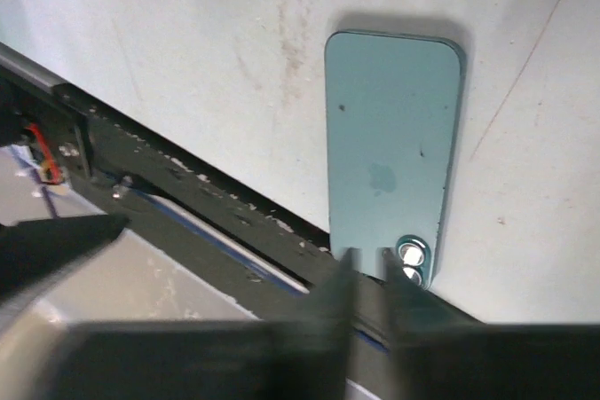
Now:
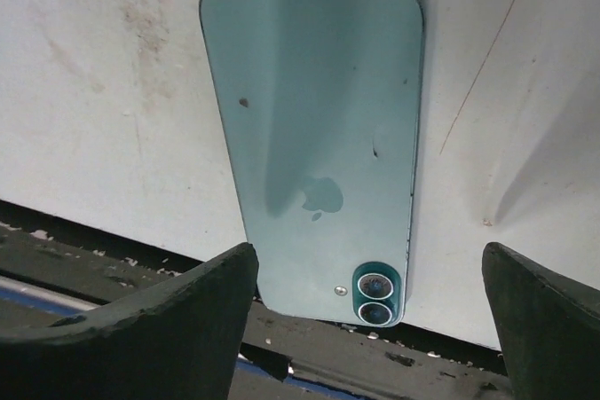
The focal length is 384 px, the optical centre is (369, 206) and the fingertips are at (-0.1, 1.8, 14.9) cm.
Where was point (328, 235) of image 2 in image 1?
[383, 208]
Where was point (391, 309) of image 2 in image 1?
[421, 276]
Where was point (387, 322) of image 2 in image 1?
[417, 286]
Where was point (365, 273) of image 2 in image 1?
[405, 242]
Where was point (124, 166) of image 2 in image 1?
[262, 139]
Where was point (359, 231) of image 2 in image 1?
[404, 209]
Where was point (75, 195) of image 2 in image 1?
[228, 154]
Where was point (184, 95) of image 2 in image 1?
[307, 98]
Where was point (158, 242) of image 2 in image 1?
[271, 196]
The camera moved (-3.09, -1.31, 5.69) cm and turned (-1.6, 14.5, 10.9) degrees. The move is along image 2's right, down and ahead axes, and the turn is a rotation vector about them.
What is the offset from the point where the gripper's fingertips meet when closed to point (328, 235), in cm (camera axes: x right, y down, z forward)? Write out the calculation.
Same point in image 1: (383, 208)
Lens distortion: small
Corrected for the turn = (383, 208) rotated by (1.6, -14.5, -10.9) degrees = (284, 204)
Disparity in x = 284 - 328 = -44 px
Pixels from centre = 284 - 369 = -85 px
Depth = (focal length * move right - pixels from centre * move ahead) / disparity = (384 * (-3.09) - (-85) * 5.69) / (-44) = (-1186.56 - (-483.65)) / (-44) = -702.91 / (-44) = 16.0 cm
Right of the camera = (x - centre x) * depth / focal length = (328 - 369) * 16.0 / 384 = -1.7 cm
Down from the camera = (y - centre y) * depth / focal length = (235 - 206) * 16.0 / 384 = 1.2 cm
From the fingertips = (right, down, depth) - fingertips = (-1.7, 1.2, 16.0) - (-0.1, 1.8, 14.9) = (-1.6, -0.6, 1.1) cm
Between the fingers? maybe
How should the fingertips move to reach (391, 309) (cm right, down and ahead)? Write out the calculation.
Same point in image 1: (421, 276)
Lens distortion: small
Corrected for the turn = (421, 276) rotated by (1.6, -14.5, -10.9) degrees = (335, 263)
Disparity in x = 335 - 391 = -56 px
Pixels from centre = 335 - 369 = -34 px
Depth = (focal length * move right - pixels from centre * move ahead) / disparity = (384 * (-3.09) - (-34) * 5.69) / (-56) = (-1186.56 - (-193.46)) / (-56) = -993.1 / (-56) = 17.7 cm
Right of the camera = (x - centre x) * depth / focal length = (391 - 369) * 17.7 / 384 = 1.0 cm
Down from the camera = (y - centre y) * depth / focal length = (309 - 206) * 17.7 / 384 = 4.7 cm
From the fingertips = (right, down, depth) - fingertips = (1.0, 4.7, 17.7) - (-0.1, 1.8, 14.9) = (1.1, 2.9, 2.8) cm
Between the fingers? no
